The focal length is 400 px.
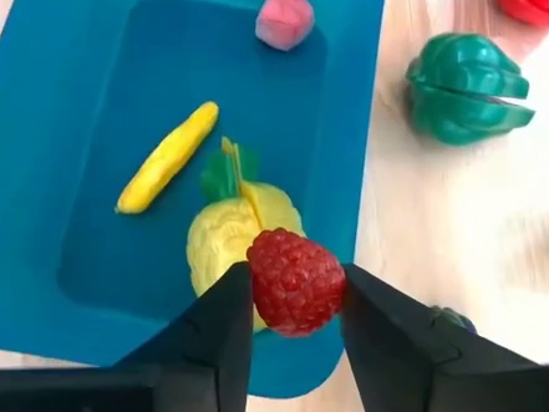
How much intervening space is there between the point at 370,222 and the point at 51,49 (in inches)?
6.08

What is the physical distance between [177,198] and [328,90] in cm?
9.3

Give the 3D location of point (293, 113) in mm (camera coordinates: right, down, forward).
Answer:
(9, -46, 203)

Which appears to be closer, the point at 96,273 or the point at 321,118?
the point at 96,273

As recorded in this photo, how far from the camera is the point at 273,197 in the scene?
0.502ft

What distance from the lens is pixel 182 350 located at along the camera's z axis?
6.2cm

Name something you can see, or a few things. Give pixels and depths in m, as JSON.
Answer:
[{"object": "yellow fruit", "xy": [233, 242], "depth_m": 0.146}, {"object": "banana", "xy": [167, 157], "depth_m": 0.180}, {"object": "red berry", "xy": [294, 281], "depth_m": 0.095}]

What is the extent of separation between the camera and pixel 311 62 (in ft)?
0.689

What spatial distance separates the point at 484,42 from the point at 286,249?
144 mm

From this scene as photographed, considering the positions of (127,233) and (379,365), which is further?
(127,233)

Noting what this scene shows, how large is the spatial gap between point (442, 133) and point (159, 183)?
12.9 centimetres

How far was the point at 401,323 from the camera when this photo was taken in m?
0.072

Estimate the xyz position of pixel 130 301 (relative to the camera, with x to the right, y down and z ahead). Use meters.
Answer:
(-0.064, 0.043, 0.179)

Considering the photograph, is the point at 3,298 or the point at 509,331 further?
the point at 509,331

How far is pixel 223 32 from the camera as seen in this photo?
0.689 ft

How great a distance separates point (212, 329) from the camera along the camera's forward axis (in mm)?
69

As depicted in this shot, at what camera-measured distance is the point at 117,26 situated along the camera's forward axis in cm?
20.4

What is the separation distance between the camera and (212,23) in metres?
0.211
